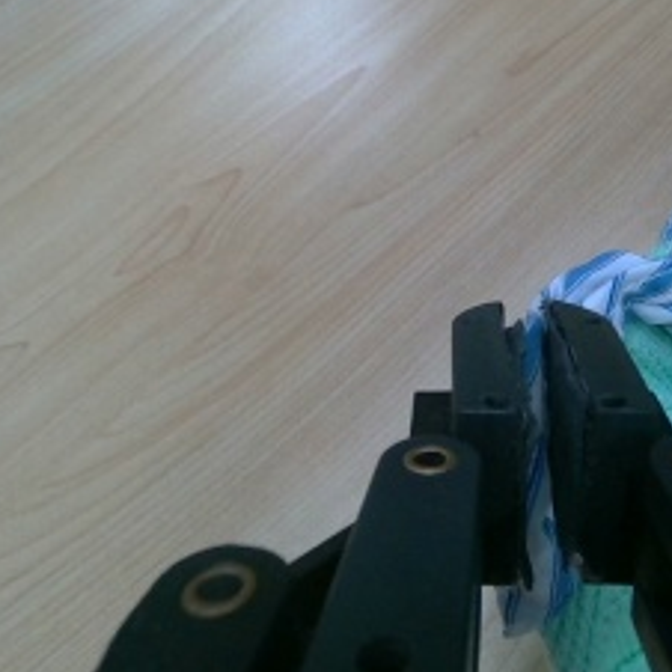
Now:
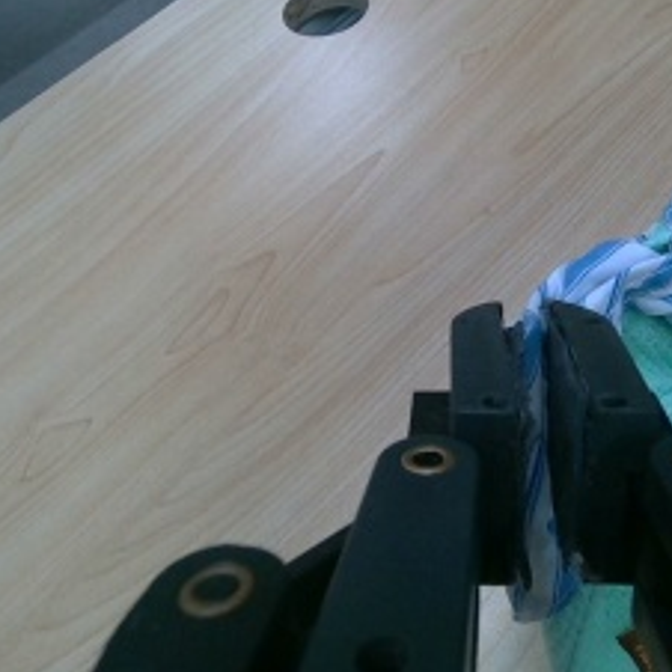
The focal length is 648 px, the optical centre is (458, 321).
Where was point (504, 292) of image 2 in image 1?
[492, 219]
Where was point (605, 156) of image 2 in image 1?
[606, 80]
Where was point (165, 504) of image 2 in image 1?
[107, 435]
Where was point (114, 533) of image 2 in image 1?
[48, 466]
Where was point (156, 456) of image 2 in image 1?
[99, 383]
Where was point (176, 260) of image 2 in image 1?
[132, 175]
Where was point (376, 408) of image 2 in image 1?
[347, 338]
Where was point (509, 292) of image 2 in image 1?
[498, 219]
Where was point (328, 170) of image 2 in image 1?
[304, 86]
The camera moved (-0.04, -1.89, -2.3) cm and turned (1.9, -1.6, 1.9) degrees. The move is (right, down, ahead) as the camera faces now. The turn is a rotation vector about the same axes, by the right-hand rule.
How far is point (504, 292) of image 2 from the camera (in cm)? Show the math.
Same point in image 1: (492, 219)
Lens distortion: small
Corrected for the turn = (492, 219) rotated by (-1.9, 1.6, -1.9) degrees = (507, 239)
Shift in y = 239 - 292 = -53 px
Pixels from centre = 239 - 321 = -82 px
Depth = (focal length × move down - pixels from centre × move ahead) / shift = (648 × (-1.89) - (-82) × (-2.3)) / (-53) = (-1224.72 - 188.6) / (-53) = -1413.32 / (-53) = 26.7 cm
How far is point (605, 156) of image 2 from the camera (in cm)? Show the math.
Same point in image 1: (606, 80)
Lens distortion: small
Corrected for the turn = (606, 80) rotated by (-1.9, 1.6, -1.9) degrees = (616, 98)
Shift in y = 98 - 156 = -58 px
Pixels from centre = 98 - 321 = -223 px
Depth = (focal length × move down - pixels from centre × move ahead) / shift = (648 × (-1.89) - (-223) × (-2.3)) / (-58) = (-1224.72 - 512.9) / (-58) = -1737.62 / (-58) = 30.0 cm
